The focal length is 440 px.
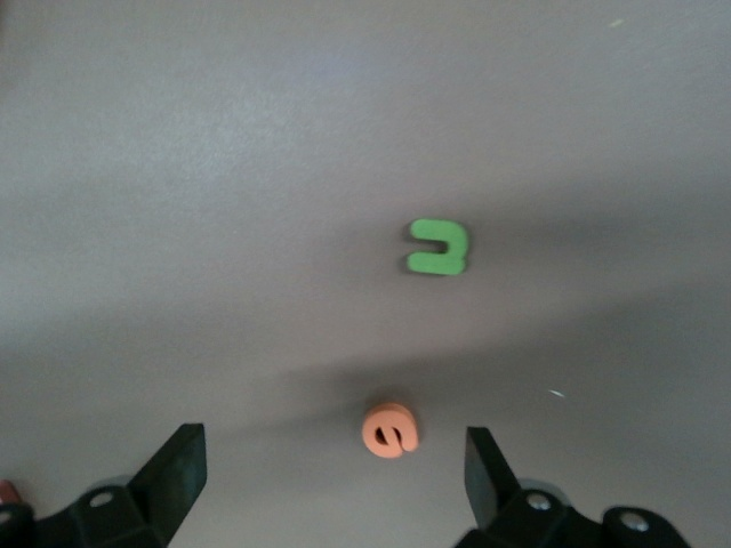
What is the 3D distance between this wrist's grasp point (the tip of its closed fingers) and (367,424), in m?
0.050

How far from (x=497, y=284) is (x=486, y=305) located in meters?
0.011

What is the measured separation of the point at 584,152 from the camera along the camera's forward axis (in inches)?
7.34

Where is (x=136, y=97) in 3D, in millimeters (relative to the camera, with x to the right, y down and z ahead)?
(-104, -80, 196)

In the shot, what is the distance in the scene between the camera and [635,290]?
19.6cm

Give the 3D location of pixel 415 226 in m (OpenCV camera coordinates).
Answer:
(0.020, -0.021, 0.191)

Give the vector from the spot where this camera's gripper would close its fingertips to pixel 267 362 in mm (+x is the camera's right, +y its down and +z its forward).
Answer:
(-38, -17, 53)

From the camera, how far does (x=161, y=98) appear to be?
0.640 ft

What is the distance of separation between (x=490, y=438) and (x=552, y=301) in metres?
0.088

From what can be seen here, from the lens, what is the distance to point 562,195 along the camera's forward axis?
0.191 m

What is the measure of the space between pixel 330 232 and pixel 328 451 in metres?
0.112

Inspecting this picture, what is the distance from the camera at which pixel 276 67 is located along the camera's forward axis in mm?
189

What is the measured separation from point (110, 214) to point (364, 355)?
0.138 metres

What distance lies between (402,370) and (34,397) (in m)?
0.194

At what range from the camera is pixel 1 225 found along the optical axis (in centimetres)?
21.2

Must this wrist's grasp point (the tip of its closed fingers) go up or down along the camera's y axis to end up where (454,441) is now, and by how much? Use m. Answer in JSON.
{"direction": "down", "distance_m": 0.022}

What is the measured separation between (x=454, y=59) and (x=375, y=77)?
3.3 cm

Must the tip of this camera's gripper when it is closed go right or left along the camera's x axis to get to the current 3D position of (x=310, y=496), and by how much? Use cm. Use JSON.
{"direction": "left", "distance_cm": 2.0}

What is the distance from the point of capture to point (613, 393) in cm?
20.7

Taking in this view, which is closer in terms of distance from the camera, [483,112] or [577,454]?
[483,112]

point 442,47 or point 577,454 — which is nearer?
point 442,47

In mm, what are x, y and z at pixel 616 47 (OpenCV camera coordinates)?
(100, -93, 177)

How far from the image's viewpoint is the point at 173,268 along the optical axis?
21.1 cm

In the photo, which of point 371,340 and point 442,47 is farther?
point 371,340

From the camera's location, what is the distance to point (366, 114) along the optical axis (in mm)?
190
